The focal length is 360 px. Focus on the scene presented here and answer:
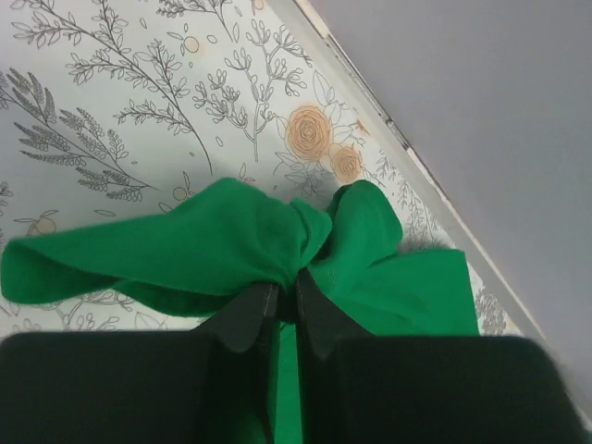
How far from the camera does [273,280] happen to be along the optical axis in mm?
119

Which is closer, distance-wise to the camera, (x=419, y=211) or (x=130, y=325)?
(x=130, y=325)

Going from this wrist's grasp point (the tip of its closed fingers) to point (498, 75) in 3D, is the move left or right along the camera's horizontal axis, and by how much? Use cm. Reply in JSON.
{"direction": "right", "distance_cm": 12.8}

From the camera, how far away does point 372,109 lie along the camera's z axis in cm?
29.1

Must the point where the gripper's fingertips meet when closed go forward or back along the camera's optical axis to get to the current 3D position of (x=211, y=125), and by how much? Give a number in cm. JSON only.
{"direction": "forward", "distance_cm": 8.0}

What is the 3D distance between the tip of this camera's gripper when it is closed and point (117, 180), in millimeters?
121

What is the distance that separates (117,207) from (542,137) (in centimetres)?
27.0

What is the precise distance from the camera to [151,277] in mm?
142

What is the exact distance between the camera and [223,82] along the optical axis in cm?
22.9

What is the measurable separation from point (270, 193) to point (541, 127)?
18.0 cm

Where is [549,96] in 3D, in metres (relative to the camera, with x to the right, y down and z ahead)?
(0.151, -0.075, 0.208)

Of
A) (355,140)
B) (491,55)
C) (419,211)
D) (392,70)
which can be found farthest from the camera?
(419,211)

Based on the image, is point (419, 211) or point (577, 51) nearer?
point (577, 51)

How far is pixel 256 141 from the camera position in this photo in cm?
24.5

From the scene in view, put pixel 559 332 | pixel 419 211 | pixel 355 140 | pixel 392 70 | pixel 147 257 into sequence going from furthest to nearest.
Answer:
pixel 559 332 → pixel 419 211 → pixel 355 140 → pixel 392 70 → pixel 147 257

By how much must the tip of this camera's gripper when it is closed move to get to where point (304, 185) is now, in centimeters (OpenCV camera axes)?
(1.3, -4.7, 11.8)

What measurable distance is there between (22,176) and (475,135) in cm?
29.2

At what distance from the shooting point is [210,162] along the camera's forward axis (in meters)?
0.231

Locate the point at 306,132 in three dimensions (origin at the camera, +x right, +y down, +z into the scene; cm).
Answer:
(1.3, -6.7, 26.3)

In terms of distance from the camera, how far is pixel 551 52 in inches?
7.38

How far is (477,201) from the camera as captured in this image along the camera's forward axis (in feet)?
1.086

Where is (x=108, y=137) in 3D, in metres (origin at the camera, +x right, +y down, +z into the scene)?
(-0.101, -0.049, 0.202)

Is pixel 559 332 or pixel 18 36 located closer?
pixel 18 36

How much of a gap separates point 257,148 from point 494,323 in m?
0.348

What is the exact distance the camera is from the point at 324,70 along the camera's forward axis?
0.874 feet

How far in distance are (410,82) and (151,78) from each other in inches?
7.04

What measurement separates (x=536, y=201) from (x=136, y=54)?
1.001ft
